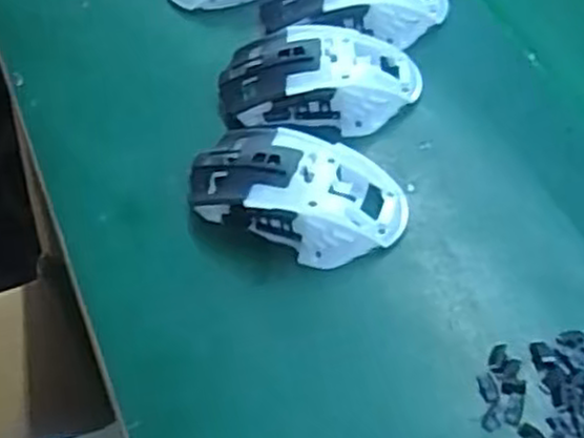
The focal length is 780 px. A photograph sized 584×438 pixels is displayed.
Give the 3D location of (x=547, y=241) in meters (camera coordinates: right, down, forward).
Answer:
(0.133, 0.011, 0.405)

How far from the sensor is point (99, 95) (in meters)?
0.495

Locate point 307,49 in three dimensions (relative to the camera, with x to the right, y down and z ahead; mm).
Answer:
(9, -96, 443)

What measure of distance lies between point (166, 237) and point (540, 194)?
203 millimetres

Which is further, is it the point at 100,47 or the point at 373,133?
the point at 100,47

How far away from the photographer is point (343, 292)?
0.403m

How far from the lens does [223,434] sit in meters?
0.373

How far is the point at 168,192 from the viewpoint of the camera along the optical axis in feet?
1.446

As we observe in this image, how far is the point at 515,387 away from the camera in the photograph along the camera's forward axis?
366mm

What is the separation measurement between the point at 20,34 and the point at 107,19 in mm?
60

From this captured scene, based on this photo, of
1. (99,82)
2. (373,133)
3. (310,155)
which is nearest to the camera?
(310,155)

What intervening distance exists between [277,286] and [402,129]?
0.123 meters

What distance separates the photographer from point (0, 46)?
52.2cm

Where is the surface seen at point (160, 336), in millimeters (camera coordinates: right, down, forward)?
(-66, 59, 397)

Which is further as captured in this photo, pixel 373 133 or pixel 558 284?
pixel 373 133

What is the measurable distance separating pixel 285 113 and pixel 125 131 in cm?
10.1

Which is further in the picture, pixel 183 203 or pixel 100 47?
pixel 100 47

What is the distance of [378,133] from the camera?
457 millimetres

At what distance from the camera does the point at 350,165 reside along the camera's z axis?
0.414 metres

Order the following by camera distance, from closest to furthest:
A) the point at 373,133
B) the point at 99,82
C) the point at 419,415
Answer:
1. the point at 419,415
2. the point at 373,133
3. the point at 99,82

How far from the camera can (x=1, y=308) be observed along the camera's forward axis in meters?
0.526

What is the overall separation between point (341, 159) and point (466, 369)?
124mm

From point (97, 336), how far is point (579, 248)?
0.826ft
